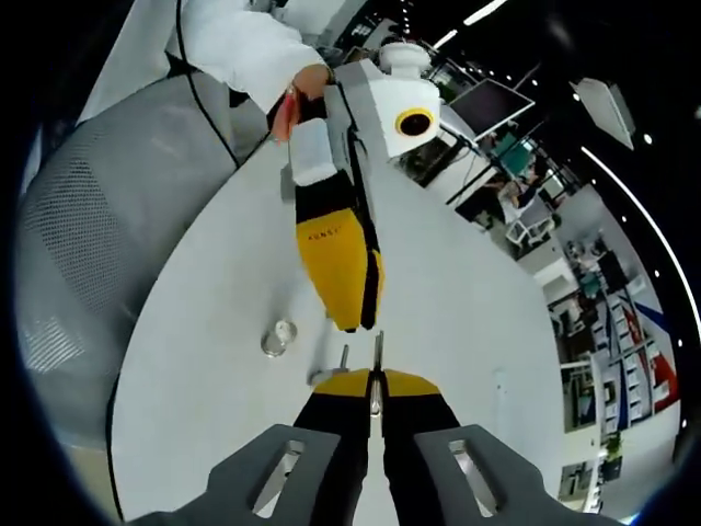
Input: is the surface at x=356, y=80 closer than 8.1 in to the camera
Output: yes
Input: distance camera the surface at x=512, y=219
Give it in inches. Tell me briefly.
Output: Estimated at 79.6 in.
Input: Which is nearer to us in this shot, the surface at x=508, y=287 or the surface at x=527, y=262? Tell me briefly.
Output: Looks like the surface at x=508, y=287.
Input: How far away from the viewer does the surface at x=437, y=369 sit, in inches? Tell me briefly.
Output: Close to 12.5 in.
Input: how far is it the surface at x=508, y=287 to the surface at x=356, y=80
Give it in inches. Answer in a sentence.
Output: It comes to 27.4 in.
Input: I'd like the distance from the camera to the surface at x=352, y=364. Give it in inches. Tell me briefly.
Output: Approximately 10.1 in.
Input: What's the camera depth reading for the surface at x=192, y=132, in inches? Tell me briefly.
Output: About 7.5 in from the camera.
